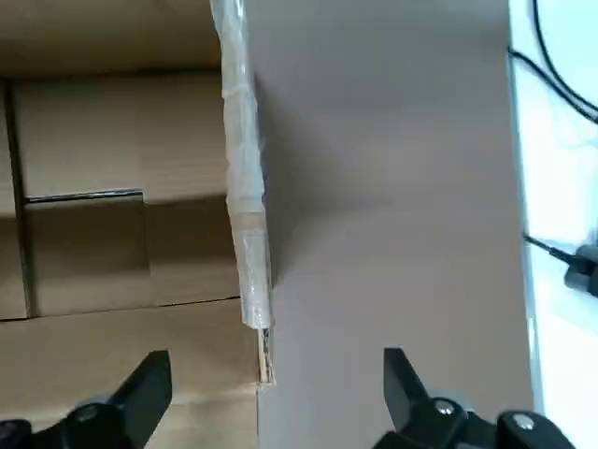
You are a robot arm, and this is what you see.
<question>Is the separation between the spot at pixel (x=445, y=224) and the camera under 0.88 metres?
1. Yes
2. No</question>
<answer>1</answer>
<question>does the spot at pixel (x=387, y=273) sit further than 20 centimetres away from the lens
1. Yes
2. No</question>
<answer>1</answer>
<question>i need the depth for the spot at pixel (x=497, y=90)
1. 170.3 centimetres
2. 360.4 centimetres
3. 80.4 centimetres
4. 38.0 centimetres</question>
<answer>4</answer>
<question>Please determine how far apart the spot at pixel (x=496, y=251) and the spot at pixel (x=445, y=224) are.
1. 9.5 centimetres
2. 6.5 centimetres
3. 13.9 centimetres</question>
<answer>2</answer>
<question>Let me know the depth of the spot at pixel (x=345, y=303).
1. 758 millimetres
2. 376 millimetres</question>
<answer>2</answer>
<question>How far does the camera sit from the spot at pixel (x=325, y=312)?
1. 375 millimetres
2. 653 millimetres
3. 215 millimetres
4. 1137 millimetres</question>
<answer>1</answer>
